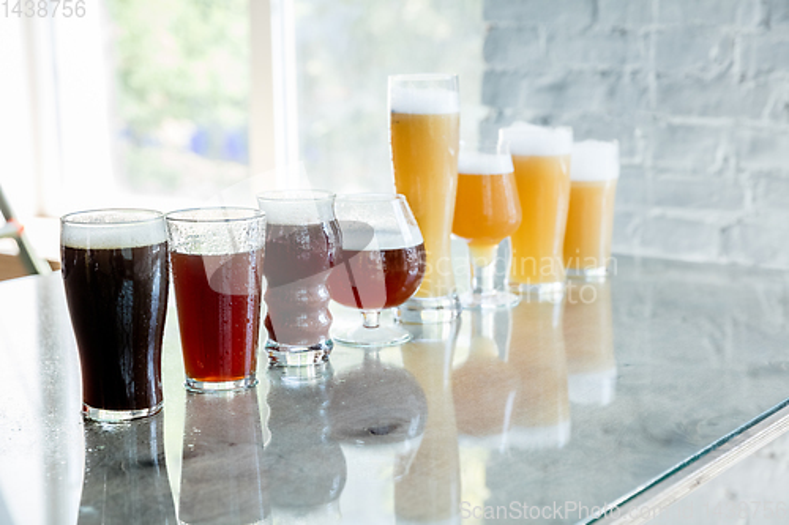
> Measure the straight-line distance from the glass of dark beer at (x=117, y=308) to the beer glass at (x=428, y=182).
1.3 feet
> Please report the distance between the lens and the beer glass at (x=428, y=182).
4.1 feet
> Give me the direct distance from point (x=526, y=185) to point (x=84, y=290).
1.9 feet
